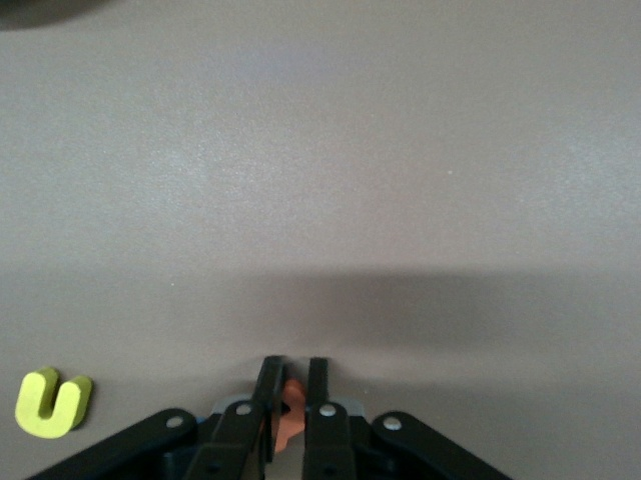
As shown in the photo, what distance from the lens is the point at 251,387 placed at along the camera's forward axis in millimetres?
160

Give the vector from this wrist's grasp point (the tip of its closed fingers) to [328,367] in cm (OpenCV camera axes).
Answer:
(1.3, -0.8, -0.4)

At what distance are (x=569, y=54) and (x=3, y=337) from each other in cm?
26.1

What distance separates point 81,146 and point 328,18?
0.11 metres

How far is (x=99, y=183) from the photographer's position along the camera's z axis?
0.16 m

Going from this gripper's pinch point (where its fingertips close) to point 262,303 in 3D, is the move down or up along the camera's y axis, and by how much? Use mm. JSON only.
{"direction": "up", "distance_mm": 34}

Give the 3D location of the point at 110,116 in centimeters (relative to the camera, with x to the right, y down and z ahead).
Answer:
(-8.7, -5.1, 15.8)

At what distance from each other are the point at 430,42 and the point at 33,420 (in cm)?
21.9

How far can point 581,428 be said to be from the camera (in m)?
0.16

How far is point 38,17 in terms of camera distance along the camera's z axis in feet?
0.52

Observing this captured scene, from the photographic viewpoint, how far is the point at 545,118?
158 millimetres

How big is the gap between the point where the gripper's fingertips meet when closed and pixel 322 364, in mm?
19

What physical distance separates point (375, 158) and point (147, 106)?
96mm

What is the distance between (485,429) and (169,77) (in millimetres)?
195

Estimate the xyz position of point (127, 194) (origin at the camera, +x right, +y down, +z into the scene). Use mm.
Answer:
(-80, -19, 158)

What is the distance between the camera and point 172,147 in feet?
0.52

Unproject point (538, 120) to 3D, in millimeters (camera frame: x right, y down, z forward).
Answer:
(89, -50, 158)

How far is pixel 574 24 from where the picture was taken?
0.517 ft

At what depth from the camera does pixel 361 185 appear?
0.520 feet

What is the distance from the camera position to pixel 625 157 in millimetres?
158

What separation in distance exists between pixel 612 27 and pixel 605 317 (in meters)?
0.12

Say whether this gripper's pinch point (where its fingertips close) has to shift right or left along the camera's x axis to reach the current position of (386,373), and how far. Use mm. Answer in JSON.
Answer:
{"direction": "right", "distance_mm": 37}
